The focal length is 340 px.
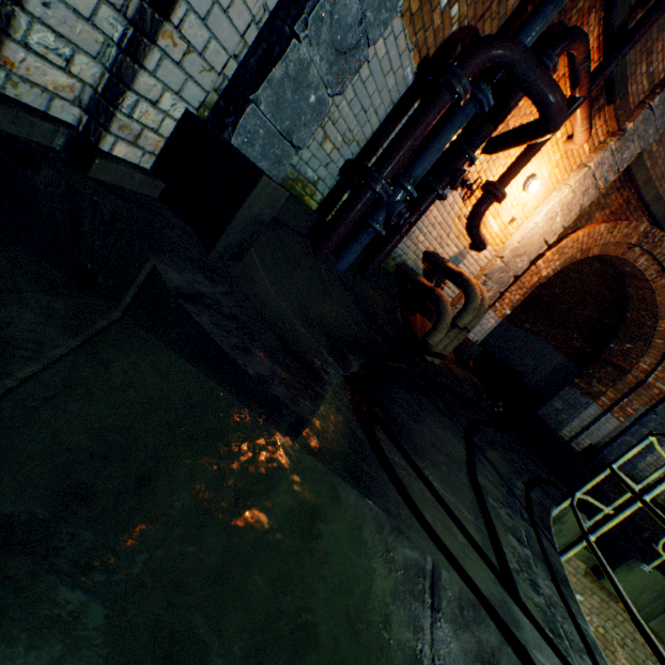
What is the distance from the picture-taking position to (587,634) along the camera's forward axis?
6.01ft

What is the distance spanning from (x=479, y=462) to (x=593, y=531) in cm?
87

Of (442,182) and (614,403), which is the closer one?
(442,182)

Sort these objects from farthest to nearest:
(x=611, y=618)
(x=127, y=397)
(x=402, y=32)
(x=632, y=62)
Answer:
1. (x=611, y=618)
2. (x=632, y=62)
3. (x=402, y=32)
4. (x=127, y=397)

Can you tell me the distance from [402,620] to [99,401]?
3.93ft

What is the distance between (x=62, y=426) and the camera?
0.90 m

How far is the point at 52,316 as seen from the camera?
3.65 feet

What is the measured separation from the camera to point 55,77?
1238 millimetres

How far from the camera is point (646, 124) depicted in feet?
17.8

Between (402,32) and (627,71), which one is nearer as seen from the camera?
(402,32)

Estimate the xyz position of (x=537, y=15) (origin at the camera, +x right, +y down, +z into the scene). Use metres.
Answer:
(1.89, -2.92, 3.13)

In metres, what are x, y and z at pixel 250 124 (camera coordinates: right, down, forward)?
(-0.44, -1.13, 1.86)

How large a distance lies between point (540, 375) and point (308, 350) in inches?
425

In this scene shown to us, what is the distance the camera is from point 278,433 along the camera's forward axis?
4.55 ft

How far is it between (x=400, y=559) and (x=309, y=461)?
51cm

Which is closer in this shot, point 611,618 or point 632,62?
point 632,62

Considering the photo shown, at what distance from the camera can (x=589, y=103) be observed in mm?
4433

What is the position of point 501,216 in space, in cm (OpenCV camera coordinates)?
(283, -194, 569)

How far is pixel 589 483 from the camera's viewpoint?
3.60 metres

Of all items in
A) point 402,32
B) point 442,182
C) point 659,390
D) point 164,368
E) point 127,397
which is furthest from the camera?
point 659,390

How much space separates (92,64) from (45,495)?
59.4 inches

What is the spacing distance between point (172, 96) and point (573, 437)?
987 cm

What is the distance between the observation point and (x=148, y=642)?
0.79 m
